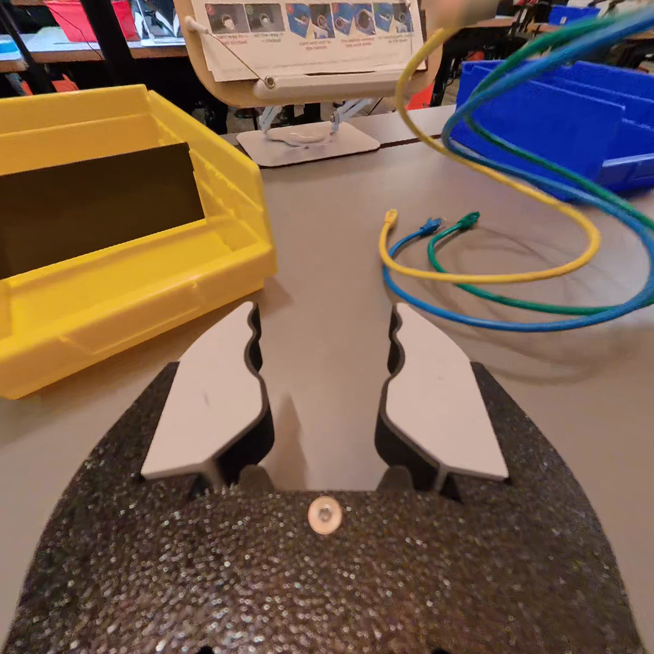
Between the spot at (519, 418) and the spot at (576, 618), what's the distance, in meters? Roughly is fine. About 0.04 meters
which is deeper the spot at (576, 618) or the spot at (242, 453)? The spot at (242, 453)
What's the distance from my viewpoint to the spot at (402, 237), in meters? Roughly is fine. About 0.31 meters
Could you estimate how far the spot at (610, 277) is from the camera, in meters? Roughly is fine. About 0.27 meters
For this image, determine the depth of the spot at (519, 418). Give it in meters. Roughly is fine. About 0.07 meters
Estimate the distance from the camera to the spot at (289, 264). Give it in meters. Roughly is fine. About 0.28 meters
